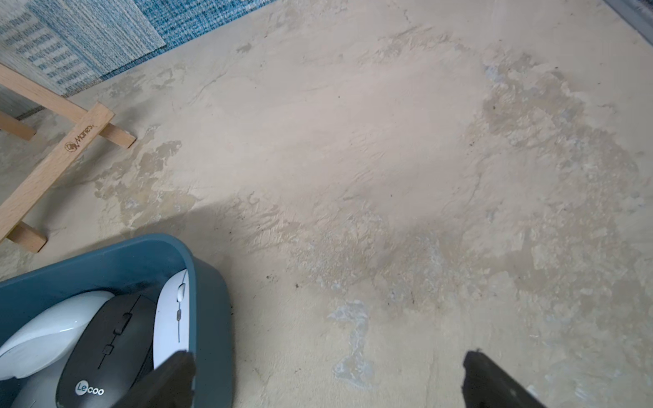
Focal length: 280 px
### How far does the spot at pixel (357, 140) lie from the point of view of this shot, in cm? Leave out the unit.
28.7

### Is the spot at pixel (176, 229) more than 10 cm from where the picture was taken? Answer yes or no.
Yes.

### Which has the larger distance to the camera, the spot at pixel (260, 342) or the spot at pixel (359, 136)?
spot at pixel (359, 136)

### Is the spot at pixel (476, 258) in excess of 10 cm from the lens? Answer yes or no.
Yes.

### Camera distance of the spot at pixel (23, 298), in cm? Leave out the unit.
26.2

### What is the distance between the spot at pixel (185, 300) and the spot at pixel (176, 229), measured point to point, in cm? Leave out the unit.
9.3

